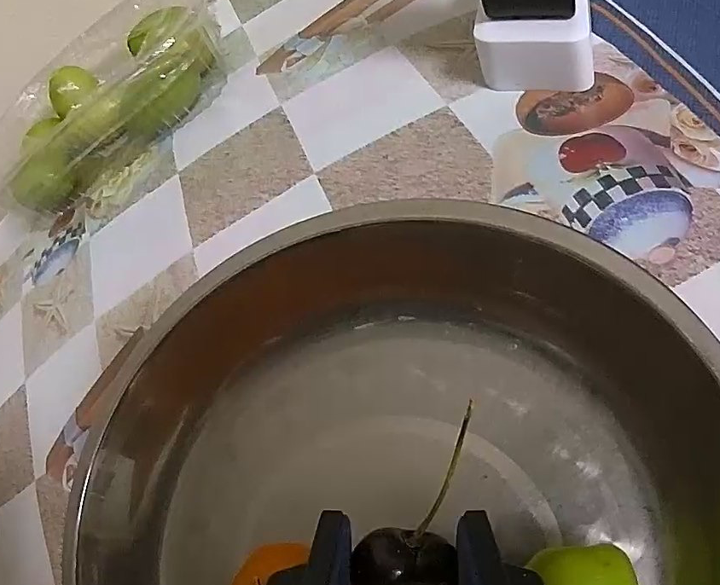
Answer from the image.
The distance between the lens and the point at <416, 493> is 0.156 m.
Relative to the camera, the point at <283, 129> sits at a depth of 0.258 m.
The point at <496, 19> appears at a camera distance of 0.199 m.
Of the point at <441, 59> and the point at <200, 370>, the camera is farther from the point at <441, 59>.
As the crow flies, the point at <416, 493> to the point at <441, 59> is 0.202 m.
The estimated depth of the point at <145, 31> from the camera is 0.318 m.
